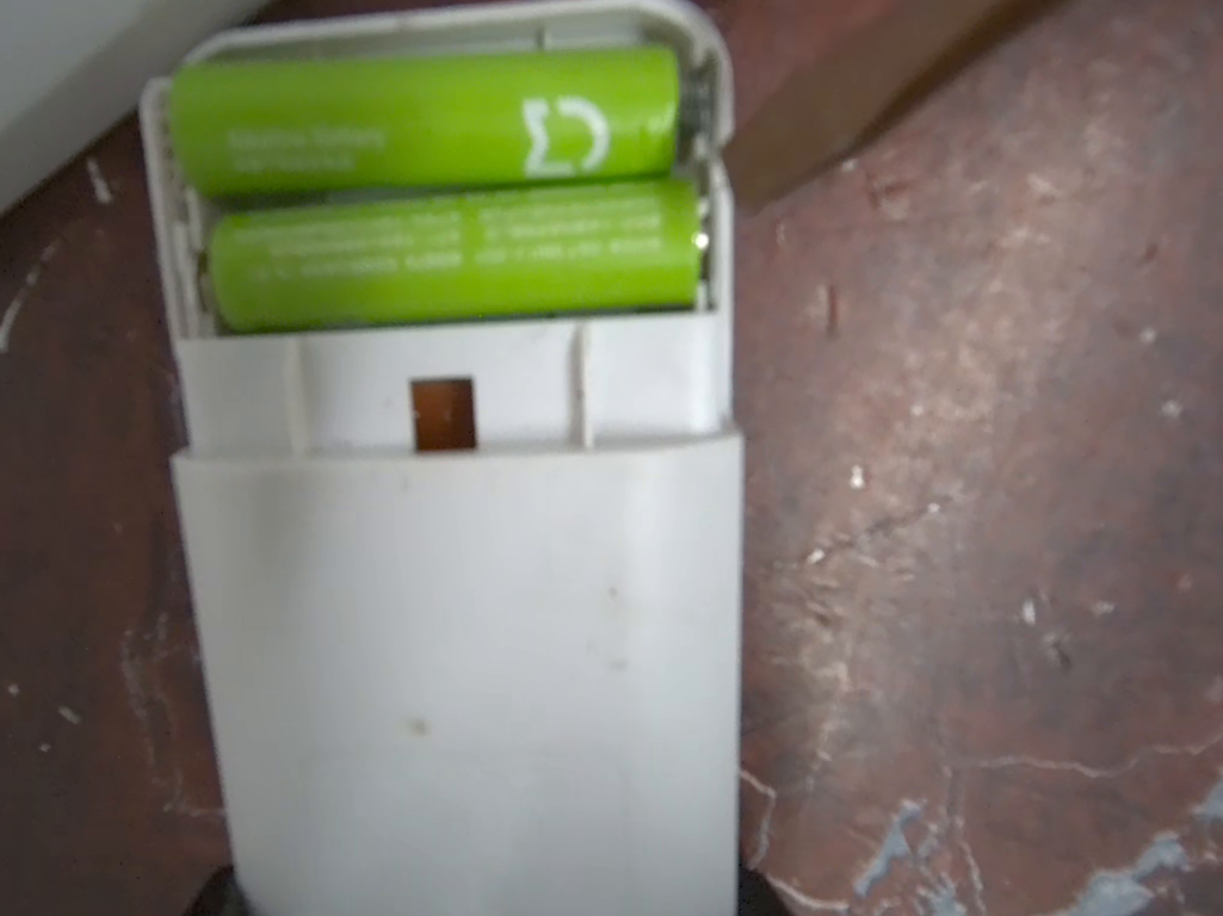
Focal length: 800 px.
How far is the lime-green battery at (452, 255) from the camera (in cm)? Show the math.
Actual size ~ 4.4 cm
Edge pixels: (208, 270), (705, 241)
Size in the image = sqrt((705 - 208)**2 + (270 - 241)**2) = 498 px
Depth = focal length * actual size / size in the image = 800 * 4.4 / 498 = 7.1 cm
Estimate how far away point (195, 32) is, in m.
0.075
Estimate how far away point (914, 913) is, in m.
0.096
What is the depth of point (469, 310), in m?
0.071
